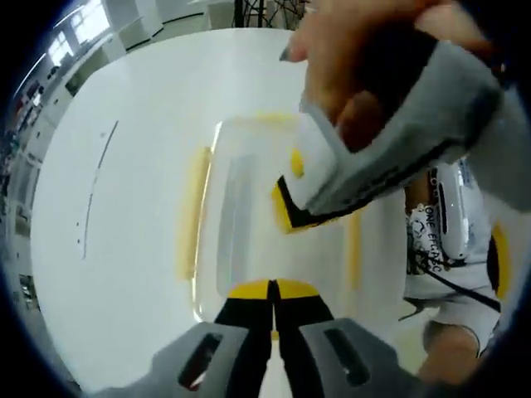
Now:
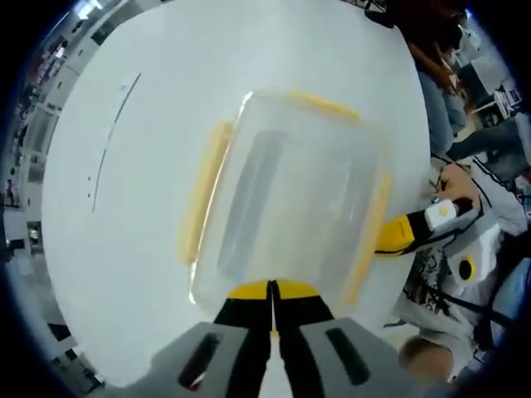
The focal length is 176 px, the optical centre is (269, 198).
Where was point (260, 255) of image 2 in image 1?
[255, 265]
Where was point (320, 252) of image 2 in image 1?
[312, 249]
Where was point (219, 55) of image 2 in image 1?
[189, 97]
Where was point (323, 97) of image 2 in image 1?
[282, 116]
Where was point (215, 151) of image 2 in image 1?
[197, 178]
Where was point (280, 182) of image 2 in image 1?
[259, 193]
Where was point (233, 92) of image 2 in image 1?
[205, 127]
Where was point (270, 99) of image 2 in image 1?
[237, 127]
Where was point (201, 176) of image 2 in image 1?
[187, 202]
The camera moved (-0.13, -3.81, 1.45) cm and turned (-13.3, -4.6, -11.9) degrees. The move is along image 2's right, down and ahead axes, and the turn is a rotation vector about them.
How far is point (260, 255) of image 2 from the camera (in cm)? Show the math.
In image 1: (255, 265)
Lens distortion: small
Corrected for the turn = (255, 265) rotated by (13.3, 4.6, 11.9) degrees = (261, 219)
Disparity in y = 219 − 255 = -36 px
Pixels from centre = 219 − 198 = 21 px
Depth = (focal length × move down − pixels from centre × move ahead) ÷ disparity = (176 × (-3.81) − 21 × 1.45) ÷ (-36) = (-670.56 − 30.45) ÷ (-36) = -701.01 ÷ (-36) = 19.5 cm
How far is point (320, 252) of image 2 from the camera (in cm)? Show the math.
In image 1: (312, 249)
Lens distortion: small
Corrected for the turn = (312, 249) rotated by (13.3, 4.6, 11.9) degrees = (318, 217)
Disparity in y = 217 − 252 = -35 px
Pixels from centre = 217 − 198 = 19 px
Depth = (focal length × move down − pixels from centre × move ahead) ÷ disparity = (176 × (-3.81) − 19 × 1.45) ÷ (-35) = (-670.56 − 27.55) ÷ (-35) = -698.11 ÷ (-35) = 19.9 cm
